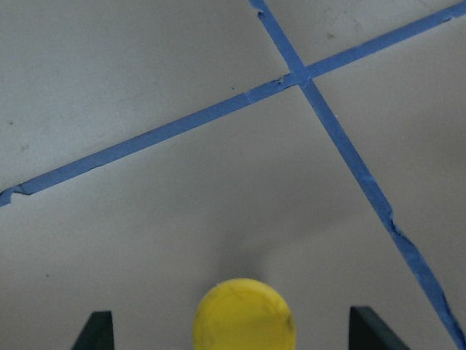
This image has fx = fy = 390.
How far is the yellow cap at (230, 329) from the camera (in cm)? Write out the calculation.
Physical size ≈ 3.8 cm
Endpoints: (193, 329), (294, 329)
Size in the image = 294 − 193 = 101 px
Distance = focal length × physical size / size in the image = 390 × 3.8 / 101 = 14.7 cm
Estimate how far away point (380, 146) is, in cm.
24.4
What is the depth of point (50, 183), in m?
0.249
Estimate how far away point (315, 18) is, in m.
0.277
